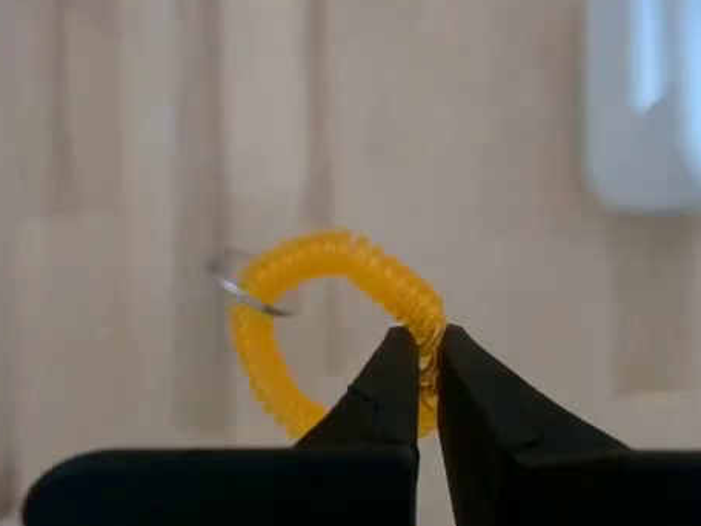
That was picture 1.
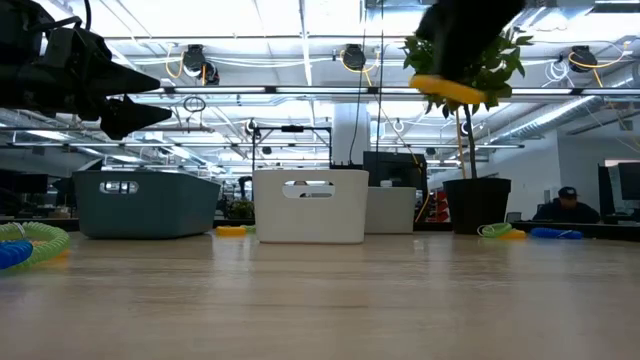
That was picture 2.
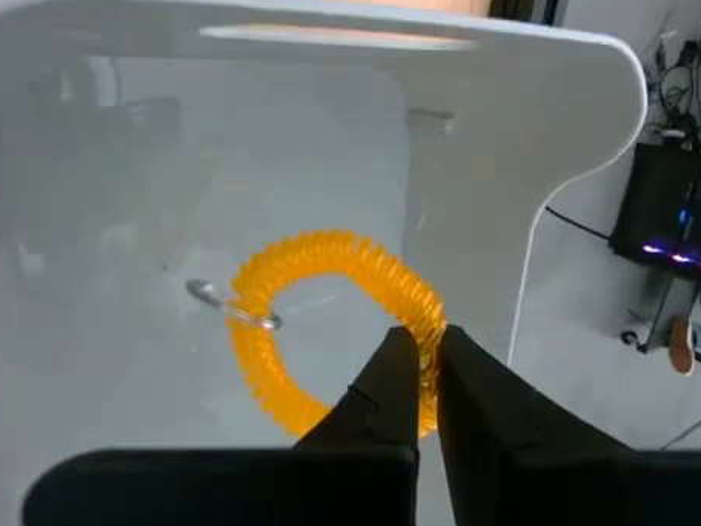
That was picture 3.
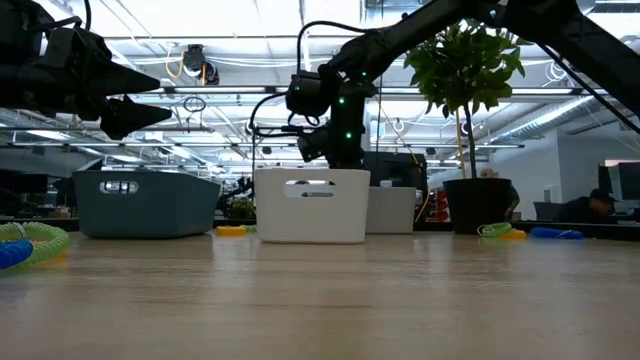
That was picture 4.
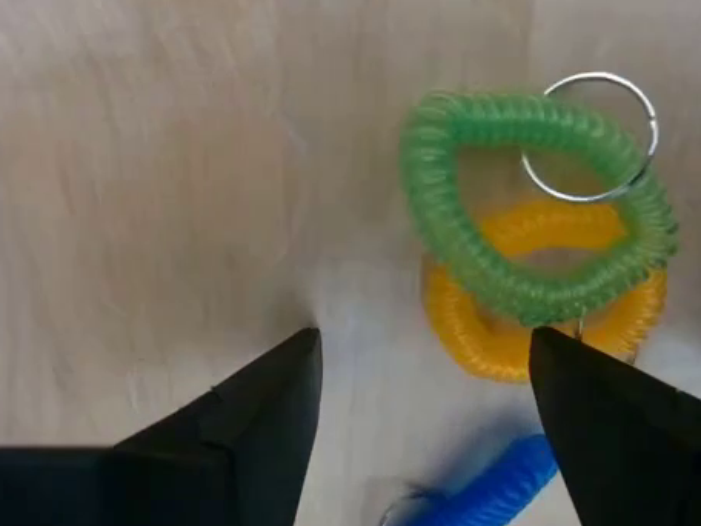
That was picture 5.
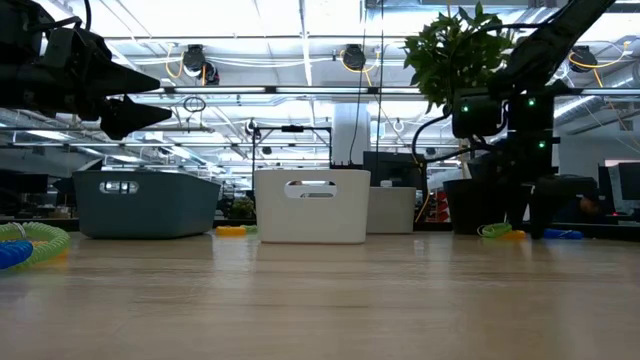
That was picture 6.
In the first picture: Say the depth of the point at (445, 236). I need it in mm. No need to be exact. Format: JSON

{"answer_mm": 247}

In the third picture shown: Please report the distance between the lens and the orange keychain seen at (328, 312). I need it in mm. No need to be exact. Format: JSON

{"answer_mm": 189}

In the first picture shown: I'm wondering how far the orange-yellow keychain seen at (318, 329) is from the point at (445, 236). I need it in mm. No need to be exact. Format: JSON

{"answer_mm": 78}

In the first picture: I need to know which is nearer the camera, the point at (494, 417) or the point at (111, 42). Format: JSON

{"answer": "point at (494, 417)"}

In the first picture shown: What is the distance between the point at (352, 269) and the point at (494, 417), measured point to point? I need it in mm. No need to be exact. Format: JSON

{"answer_mm": 53}

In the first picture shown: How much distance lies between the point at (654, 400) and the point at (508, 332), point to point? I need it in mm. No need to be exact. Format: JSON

{"answer_mm": 88}

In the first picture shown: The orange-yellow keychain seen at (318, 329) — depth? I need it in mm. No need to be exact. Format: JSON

{"answer_mm": 238}

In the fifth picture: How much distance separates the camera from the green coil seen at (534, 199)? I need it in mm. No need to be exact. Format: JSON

{"answer_mm": 103}

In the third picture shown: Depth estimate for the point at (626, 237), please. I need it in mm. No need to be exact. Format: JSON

{"answer_mm": 1877}

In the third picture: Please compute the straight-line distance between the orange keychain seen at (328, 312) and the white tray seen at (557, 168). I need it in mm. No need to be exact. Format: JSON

{"answer_mm": 96}

